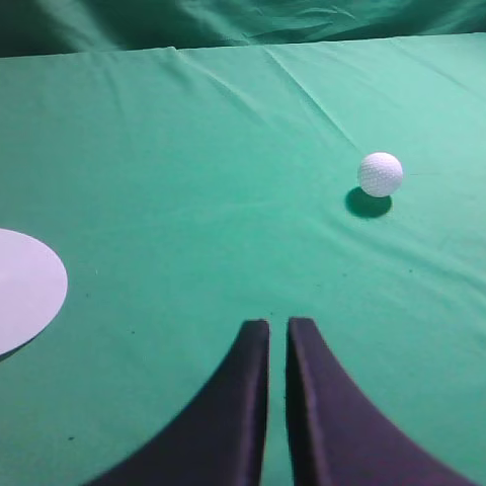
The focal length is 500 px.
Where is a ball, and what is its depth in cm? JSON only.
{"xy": [381, 175], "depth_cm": 42.8}
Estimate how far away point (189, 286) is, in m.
0.351
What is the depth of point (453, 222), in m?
0.438
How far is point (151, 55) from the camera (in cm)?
65.6
